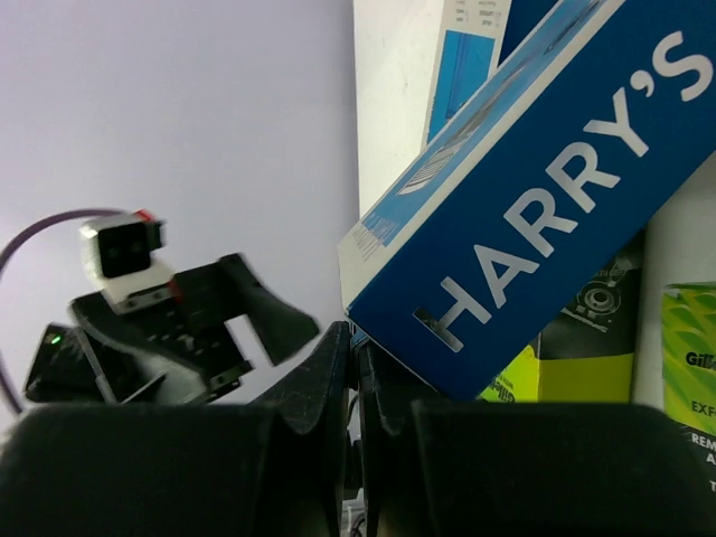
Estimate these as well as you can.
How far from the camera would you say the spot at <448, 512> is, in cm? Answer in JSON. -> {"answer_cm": 2.8}
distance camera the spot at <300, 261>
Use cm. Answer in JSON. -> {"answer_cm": 86.3}
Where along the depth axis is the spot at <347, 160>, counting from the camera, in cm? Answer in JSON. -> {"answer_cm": 87.2}
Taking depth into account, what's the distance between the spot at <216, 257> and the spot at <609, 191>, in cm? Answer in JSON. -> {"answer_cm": 80.2}
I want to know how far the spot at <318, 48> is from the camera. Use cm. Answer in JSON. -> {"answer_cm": 84.7}
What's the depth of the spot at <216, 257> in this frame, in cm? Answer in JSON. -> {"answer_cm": 82.6}
